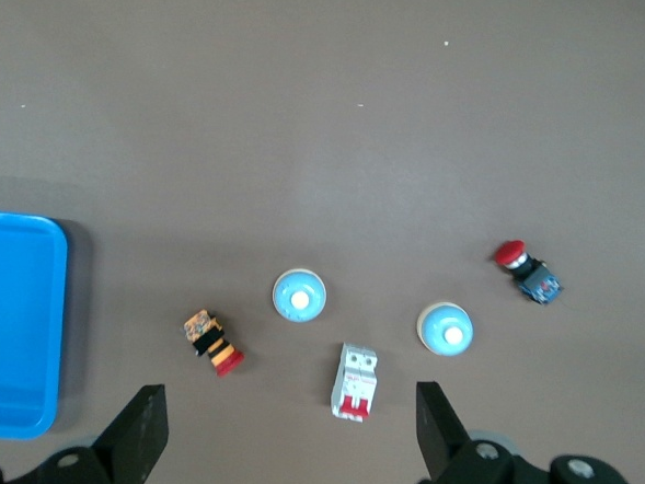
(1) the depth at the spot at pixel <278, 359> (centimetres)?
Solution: Roughly 52.6 cm.
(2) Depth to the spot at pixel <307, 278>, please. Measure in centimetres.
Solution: Roughly 49.4 cm from the viewpoint.
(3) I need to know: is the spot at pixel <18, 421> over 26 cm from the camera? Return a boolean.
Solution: true
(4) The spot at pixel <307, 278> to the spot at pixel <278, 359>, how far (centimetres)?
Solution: approx 11.4 cm
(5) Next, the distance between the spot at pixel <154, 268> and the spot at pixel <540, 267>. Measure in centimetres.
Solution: The distance is about 46.0 cm.
